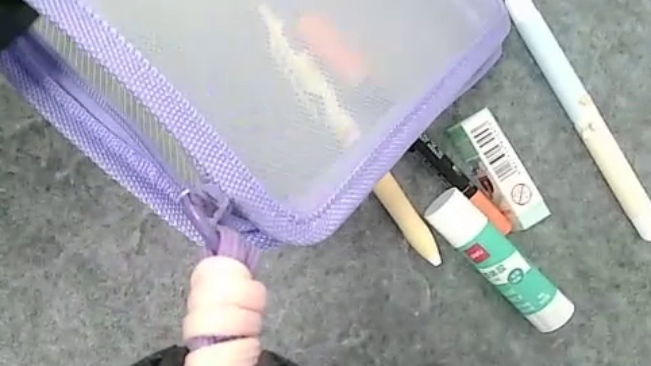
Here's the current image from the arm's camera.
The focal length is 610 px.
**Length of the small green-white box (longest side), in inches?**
around 2.3 inches

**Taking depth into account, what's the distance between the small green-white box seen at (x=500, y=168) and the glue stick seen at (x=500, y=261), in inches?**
around 1.7 inches

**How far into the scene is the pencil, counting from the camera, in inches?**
around 11.1 inches

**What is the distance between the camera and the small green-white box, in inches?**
around 11.2 inches

